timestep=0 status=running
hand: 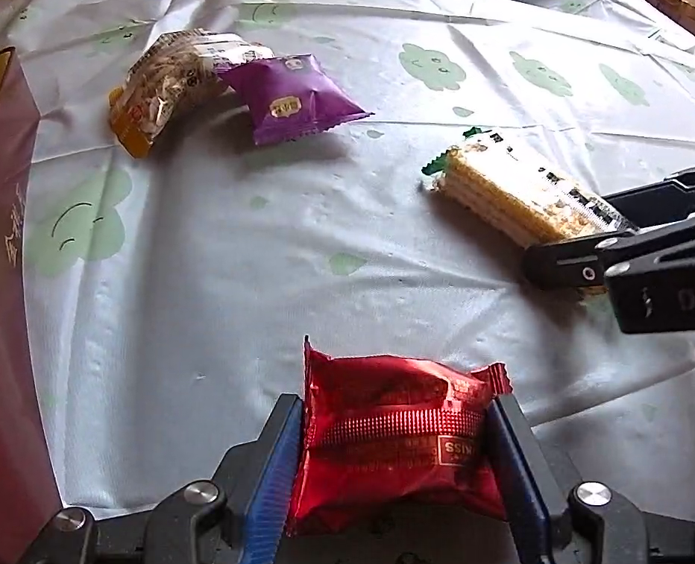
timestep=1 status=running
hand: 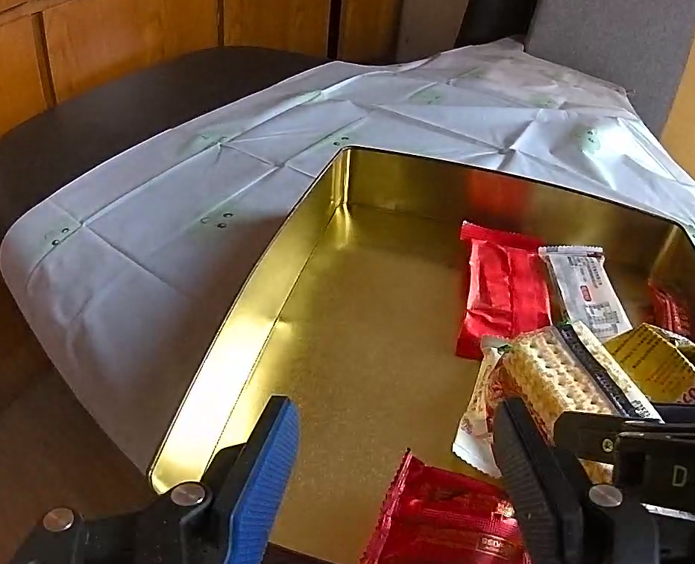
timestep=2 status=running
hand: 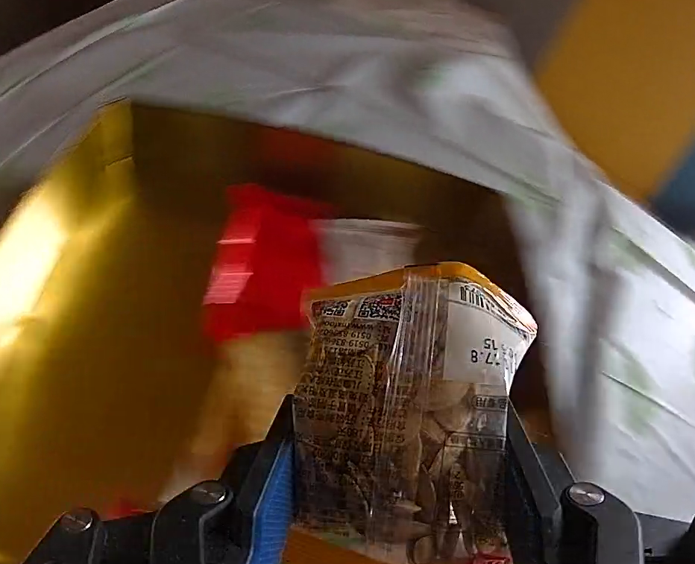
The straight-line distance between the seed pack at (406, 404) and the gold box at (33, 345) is 7.9 in.
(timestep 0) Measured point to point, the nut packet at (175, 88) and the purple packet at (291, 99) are 2.6 in apart.
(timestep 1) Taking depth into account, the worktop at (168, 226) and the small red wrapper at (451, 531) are 11.4 in apart.
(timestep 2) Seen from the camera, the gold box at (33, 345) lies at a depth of 7.7 in.
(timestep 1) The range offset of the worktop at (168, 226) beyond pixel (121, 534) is 10.5 in.
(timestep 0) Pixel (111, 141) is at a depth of 8.0 in.
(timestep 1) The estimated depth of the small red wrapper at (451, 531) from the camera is 6.1 in.
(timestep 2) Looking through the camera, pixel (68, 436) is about 7.0 in away.
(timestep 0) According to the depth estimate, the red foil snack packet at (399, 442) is 4.1 in from the camera.
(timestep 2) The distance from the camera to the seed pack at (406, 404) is 3.9 in.
